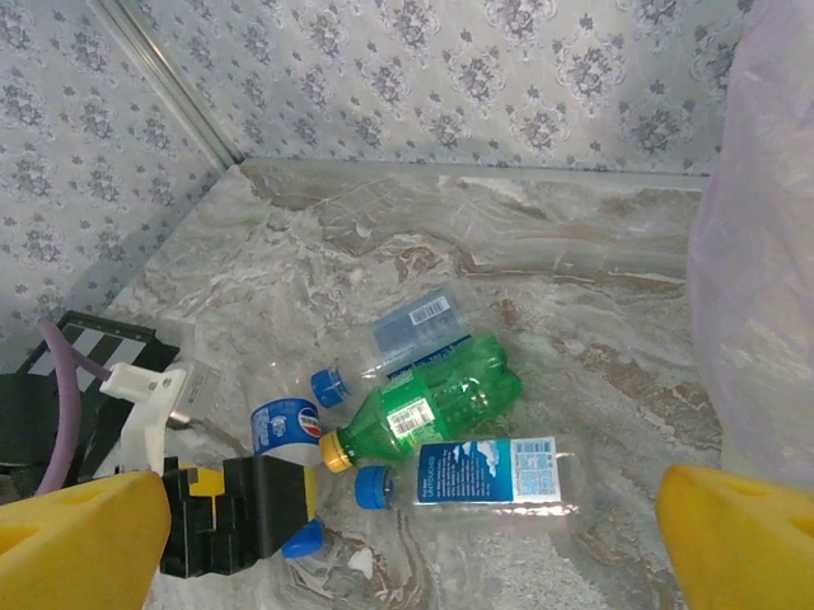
If the image were mirrored left-to-right, which side would the pale blue label located at (473,470) be on relative to the orange cap located at (335,458), right or left?
=> Left.
If the orange cap located at (335,458) were removed, would the number of items to the right of the gripper, from the camera's view, go down?
=> No.
From the camera's view, which side of the green bottle located at (436,400) faces away from the bright blue label located at (286,420), right or left, so a sideways reach there won't hit the bright blue label located at (286,420)?
=> Right.
